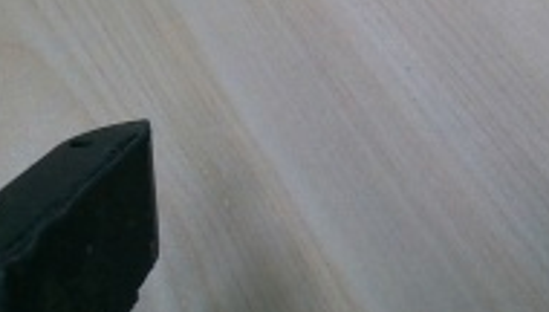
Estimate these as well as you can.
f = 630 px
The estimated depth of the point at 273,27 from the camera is 14.1cm.
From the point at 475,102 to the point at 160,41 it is 7.0cm.
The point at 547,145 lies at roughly 12.0cm from the camera.
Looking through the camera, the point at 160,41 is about 14.3cm away.
